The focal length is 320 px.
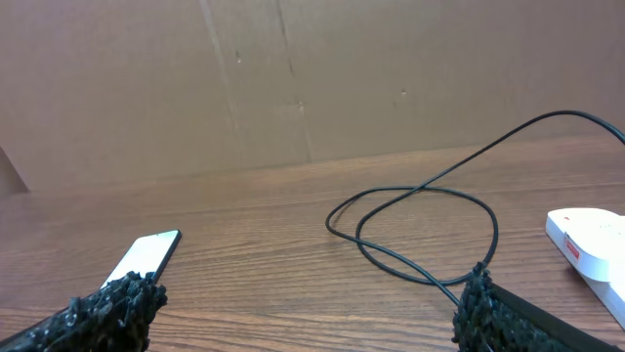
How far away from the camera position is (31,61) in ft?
2.28

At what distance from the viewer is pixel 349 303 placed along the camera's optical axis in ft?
1.04

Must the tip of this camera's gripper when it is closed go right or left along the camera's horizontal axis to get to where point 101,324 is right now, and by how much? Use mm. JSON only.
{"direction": "left", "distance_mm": 47}

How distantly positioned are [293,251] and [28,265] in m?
0.46

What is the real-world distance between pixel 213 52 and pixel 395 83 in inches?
13.77

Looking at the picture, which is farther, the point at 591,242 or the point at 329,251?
the point at 329,251

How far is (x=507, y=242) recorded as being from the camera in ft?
1.14

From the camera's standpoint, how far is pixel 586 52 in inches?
19.40

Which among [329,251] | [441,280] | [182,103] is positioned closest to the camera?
[441,280]

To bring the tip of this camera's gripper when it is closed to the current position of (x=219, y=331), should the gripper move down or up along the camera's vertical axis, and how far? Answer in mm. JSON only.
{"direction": "down", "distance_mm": 124}

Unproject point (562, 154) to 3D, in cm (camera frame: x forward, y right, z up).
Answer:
(48.6, 39.0, 3.0)

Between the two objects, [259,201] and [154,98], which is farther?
[154,98]

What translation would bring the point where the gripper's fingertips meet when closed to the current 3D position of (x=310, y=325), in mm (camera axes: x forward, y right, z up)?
(210, 0, -110)

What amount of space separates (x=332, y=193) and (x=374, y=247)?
17.4 centimetres

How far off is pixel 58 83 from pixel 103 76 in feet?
0.41

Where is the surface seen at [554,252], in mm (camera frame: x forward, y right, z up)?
(321, 250, -80)

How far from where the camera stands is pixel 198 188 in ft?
2.17

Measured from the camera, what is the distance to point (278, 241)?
1.433 feet

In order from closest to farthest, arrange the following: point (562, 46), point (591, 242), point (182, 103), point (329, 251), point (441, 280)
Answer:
1. point (591, 242)
2. point (441, 280)
3. point (329, 251)
4. point (562, 46)
5. point (182, 103)

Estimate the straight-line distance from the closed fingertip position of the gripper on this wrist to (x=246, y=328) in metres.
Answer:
0.26

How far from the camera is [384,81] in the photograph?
0.57m

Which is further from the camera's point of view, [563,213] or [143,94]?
[143,94]

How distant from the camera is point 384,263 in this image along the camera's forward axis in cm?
35.7

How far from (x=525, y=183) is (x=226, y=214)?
456 mm

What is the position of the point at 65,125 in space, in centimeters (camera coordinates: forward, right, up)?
(75.2, -58.4, 11.7)

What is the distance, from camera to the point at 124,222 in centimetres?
58.6

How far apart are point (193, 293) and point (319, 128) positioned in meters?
0.38
